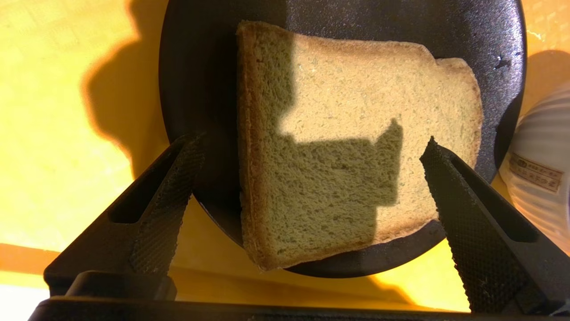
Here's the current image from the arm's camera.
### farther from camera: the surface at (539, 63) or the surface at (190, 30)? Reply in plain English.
The surface at (539, 63) is further.

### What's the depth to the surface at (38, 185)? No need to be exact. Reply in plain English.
The camera is 12 cm from the surface at (38, 185).

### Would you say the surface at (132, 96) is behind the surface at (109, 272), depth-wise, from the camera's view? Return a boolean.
true

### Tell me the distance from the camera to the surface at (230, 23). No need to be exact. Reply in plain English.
Its depth is about 12 cm.

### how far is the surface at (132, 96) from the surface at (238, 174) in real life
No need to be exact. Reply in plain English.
Just about 6 cm.

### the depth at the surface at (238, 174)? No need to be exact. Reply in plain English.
Looks like 13 cm.

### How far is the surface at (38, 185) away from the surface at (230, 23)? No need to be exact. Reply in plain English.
Roughly 10 cm in a straight line.

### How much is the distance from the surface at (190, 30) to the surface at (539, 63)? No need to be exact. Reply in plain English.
They're about 22 cm apart.

